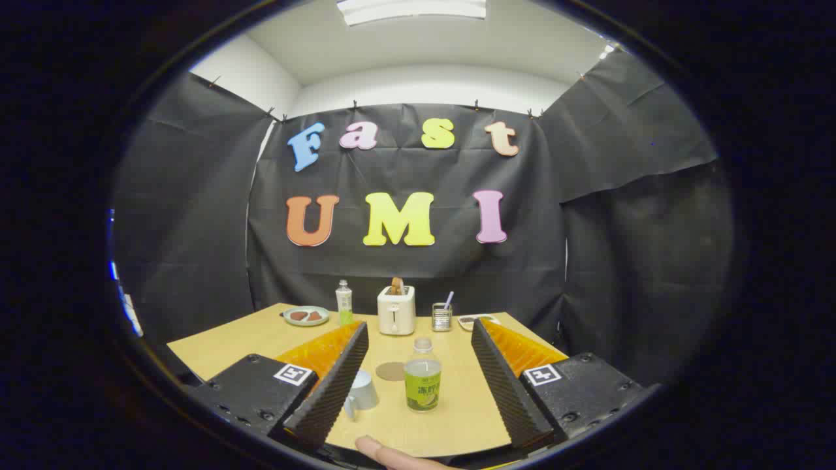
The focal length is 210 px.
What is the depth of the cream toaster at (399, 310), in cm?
70.7
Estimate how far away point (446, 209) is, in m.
1.030
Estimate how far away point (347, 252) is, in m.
0.985
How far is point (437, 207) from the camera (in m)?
1.033
